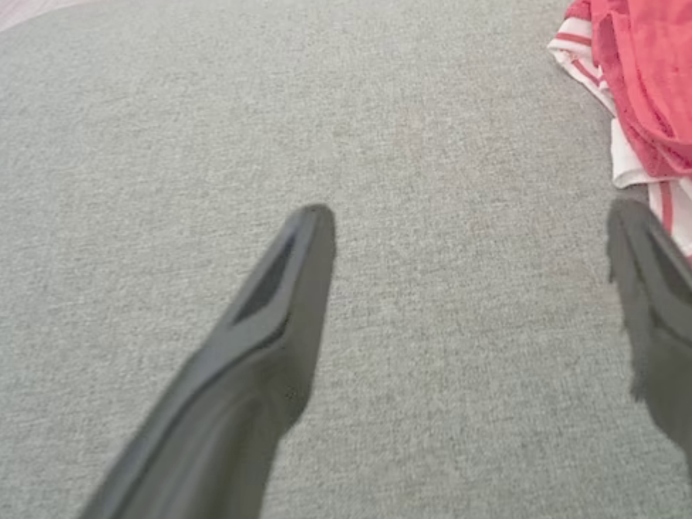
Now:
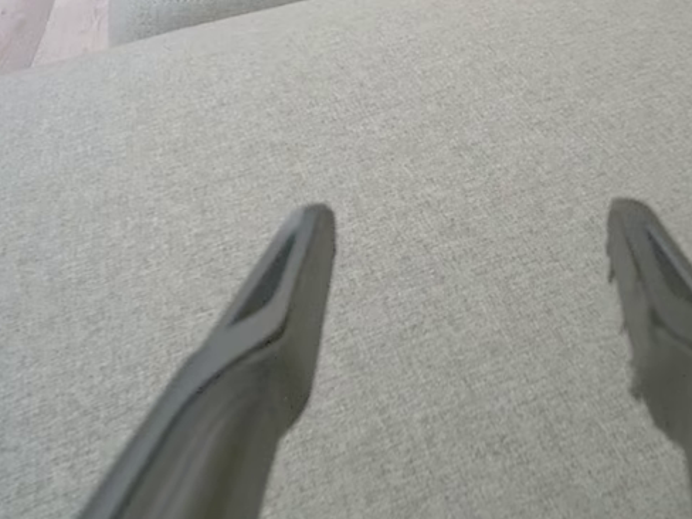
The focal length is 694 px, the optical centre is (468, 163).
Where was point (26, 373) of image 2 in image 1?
[354, 220]
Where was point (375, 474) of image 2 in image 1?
hidden
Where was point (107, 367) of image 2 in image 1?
[423, 229]
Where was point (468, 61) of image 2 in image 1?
out of view
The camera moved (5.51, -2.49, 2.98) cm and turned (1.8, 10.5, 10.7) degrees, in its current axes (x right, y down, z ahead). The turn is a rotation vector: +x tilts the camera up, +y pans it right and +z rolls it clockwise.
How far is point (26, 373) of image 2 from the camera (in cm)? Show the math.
In image 1: (354, 220)
Lens distortion: too large to triangulate
Depth ≈ 20.9 cm
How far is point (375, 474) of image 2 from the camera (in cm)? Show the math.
In image 1: hidden, so can't triangulate
Depth ≈ 18.1 cm
